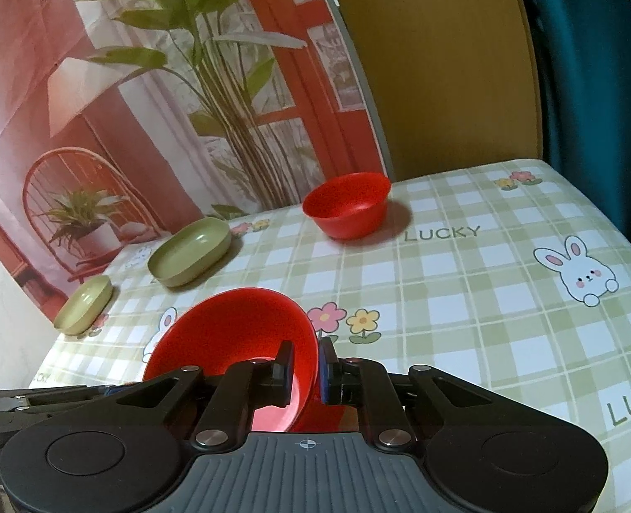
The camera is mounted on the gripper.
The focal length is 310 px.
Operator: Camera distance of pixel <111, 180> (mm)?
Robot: 574 millimeters
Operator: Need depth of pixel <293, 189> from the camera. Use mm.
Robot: 583 millimeters
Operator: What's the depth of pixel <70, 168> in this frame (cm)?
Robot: 53.0 centimeters
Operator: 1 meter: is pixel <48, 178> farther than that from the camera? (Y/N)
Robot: N
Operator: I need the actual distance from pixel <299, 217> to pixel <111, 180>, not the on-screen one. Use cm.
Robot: 44.8 centimeters
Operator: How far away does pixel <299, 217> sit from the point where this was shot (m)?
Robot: 0.495 meters
